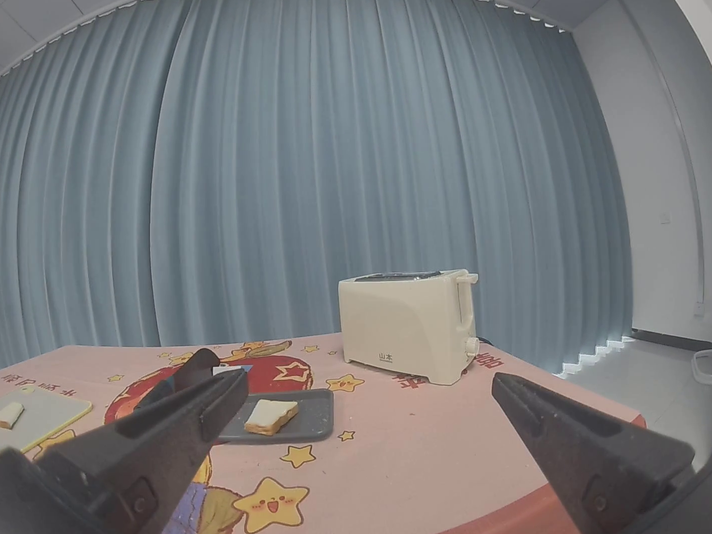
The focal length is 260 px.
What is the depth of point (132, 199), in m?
0.979
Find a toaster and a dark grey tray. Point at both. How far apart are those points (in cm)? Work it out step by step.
Toaster: pixel (410, 323), depth ≈ 38.1 cm
Dark grey tray: pixel (313, 420), depth ≈ 28.6 cm
Gap across the image ≈ 16.5 cm
Depth gap = 38.1 - 28.6 = 9.5 cm
Straight-line distance = √(gap across the image² + depth gap²) = √(16.5² + 9.5²) = 19.0 cm
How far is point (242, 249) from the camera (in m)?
1.108
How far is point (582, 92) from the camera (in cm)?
159.1
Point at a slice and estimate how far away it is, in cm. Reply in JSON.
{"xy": [270, 414], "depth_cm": 27.5}
